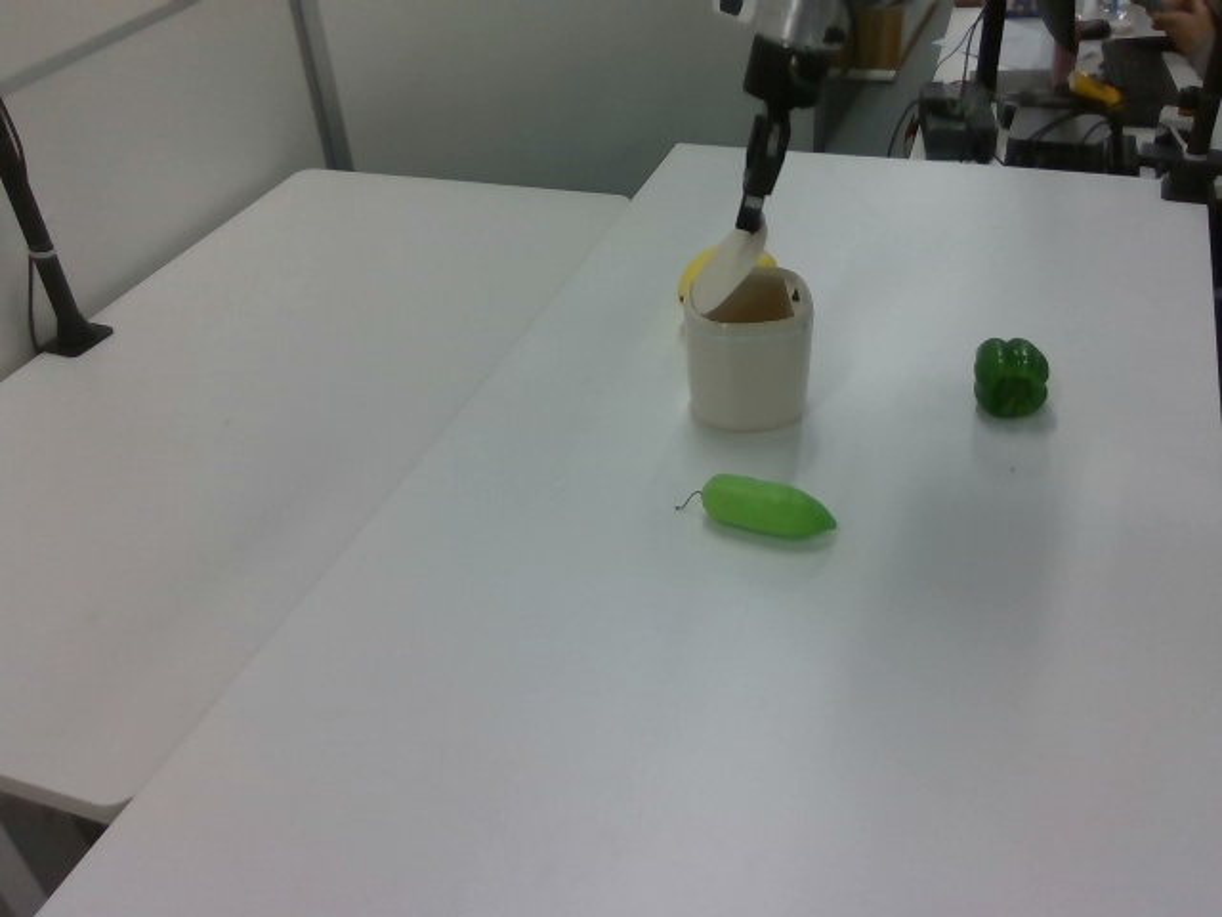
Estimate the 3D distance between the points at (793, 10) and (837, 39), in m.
0.048
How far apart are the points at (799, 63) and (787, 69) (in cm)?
1.1
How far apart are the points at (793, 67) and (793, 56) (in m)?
0.057
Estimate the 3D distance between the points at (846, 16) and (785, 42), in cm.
5.8
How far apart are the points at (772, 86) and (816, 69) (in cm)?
4.2
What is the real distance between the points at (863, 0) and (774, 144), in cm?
17.4
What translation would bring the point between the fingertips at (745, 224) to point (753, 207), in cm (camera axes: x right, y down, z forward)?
0.5, -1.2, -2.3
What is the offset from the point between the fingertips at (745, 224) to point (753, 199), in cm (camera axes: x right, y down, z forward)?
0.5, -2.0, -2.0
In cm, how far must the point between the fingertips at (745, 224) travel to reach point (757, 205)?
2.9
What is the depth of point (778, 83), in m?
1.065
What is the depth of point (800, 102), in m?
1.075
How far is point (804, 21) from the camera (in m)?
1.032
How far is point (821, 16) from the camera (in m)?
1.030
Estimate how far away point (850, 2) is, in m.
0.937
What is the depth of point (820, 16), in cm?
103.0
